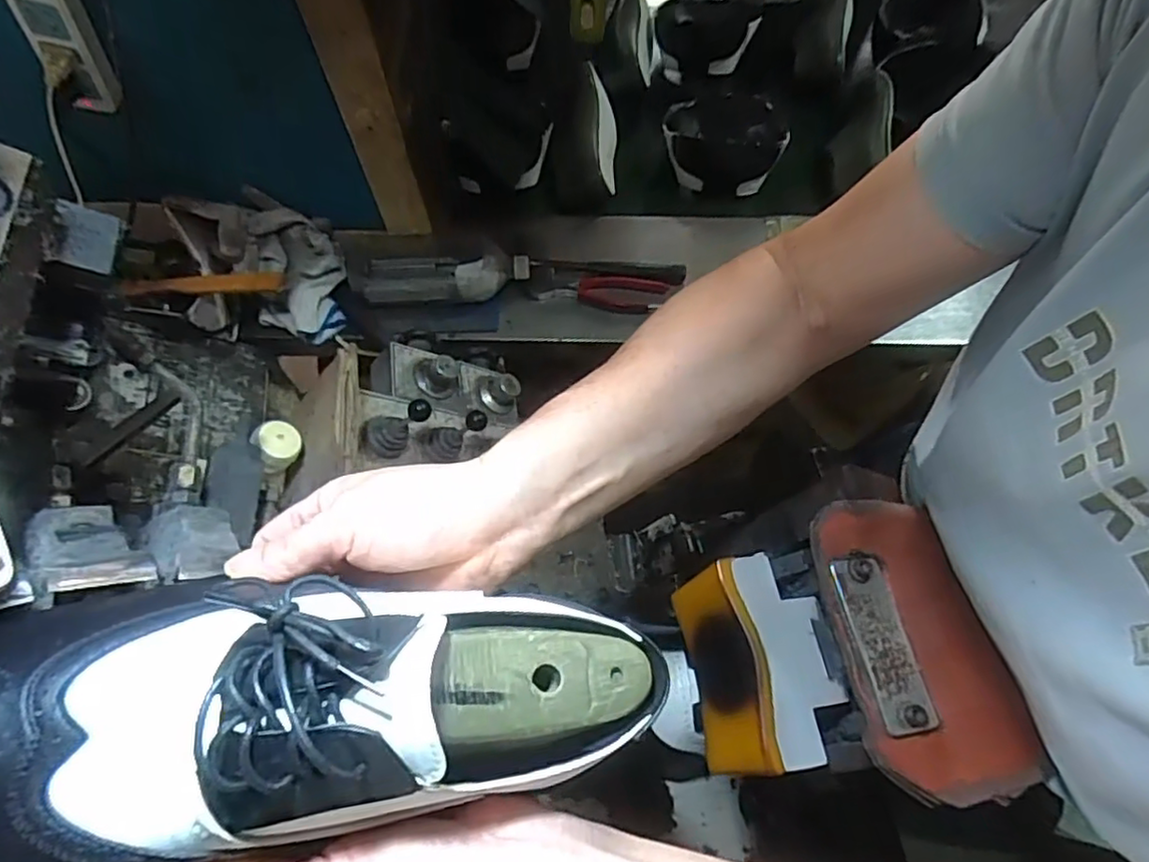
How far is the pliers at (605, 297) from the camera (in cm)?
85.0
